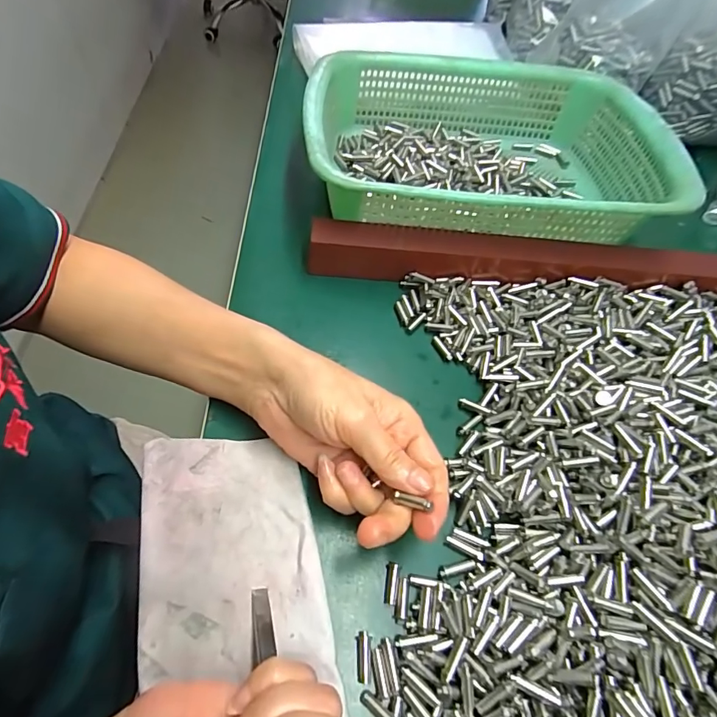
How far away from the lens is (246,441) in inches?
10.75

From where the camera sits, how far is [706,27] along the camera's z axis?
0.493 meters

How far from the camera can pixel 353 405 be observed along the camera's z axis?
0.752ft

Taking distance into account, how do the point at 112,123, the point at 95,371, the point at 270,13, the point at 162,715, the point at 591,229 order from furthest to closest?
the point at 270,13
the point at 112,123
the point at 95,371
the point at 591,229
the point at 162,715

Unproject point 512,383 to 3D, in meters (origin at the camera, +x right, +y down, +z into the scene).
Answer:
(0.103, 0.016, 0.315)

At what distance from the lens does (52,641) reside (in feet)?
0.769

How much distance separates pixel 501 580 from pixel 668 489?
109 millimetres

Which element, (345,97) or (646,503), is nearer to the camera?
(646,503)

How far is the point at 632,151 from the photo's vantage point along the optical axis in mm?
413

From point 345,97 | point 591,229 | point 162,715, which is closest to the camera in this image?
point 162,715

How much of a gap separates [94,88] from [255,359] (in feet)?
5.600

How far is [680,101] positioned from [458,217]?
1.155 ft

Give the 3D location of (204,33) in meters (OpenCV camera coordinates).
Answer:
(-0.758, -1.599, 2.076)

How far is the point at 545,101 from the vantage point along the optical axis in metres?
0.458

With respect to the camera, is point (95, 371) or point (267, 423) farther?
point (95, 371)

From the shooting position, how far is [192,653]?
0.705 ft

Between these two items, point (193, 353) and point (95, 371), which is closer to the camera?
point (193, 353)

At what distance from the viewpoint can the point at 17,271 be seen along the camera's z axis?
249mm

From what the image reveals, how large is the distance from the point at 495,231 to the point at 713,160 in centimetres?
43.8

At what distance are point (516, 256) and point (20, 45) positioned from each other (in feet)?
6.049

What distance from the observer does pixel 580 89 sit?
447 mm

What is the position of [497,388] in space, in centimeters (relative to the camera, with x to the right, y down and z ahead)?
(9.3, 1.9, 31.4)

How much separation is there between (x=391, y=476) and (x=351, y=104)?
1.284 ft
